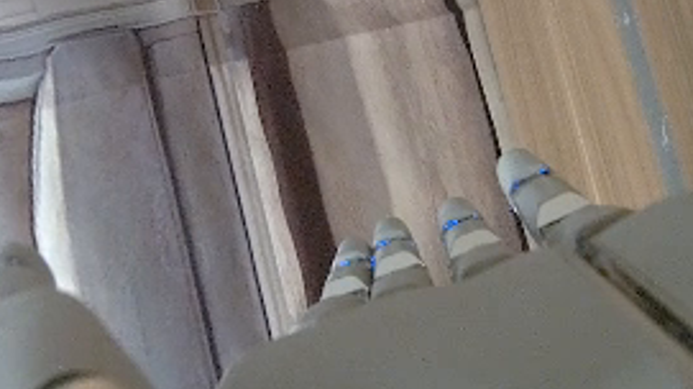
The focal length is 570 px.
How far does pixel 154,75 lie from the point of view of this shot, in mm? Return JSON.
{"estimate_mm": 463}
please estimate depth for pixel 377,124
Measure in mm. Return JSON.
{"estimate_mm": 498}
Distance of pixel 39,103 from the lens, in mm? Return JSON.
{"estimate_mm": 449}
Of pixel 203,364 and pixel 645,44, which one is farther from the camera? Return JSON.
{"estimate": "pixel 203,364"}
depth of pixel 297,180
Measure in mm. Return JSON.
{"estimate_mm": 477}
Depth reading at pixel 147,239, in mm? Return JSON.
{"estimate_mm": 453}
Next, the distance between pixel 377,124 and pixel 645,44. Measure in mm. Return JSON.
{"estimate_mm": 263}
